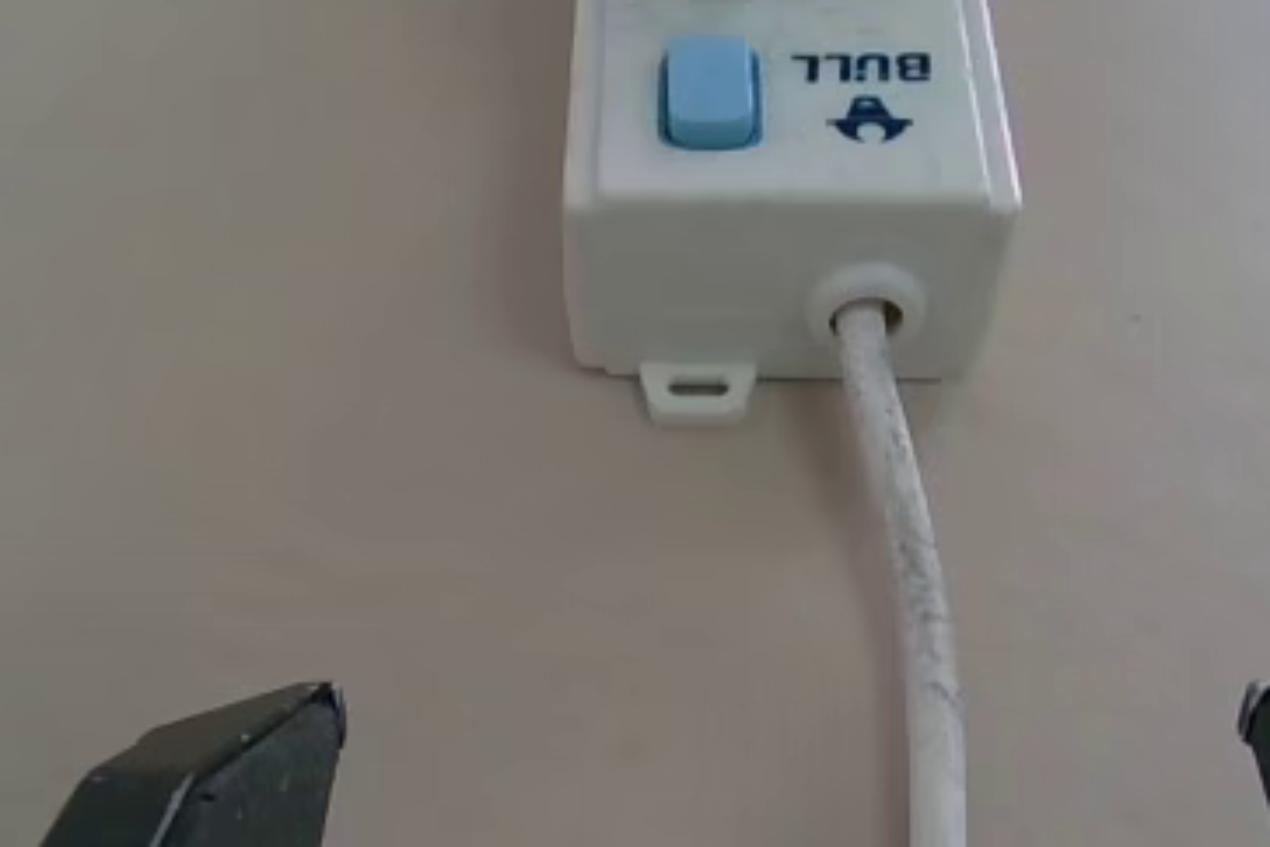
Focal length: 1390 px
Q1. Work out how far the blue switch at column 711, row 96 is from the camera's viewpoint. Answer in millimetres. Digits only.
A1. 171

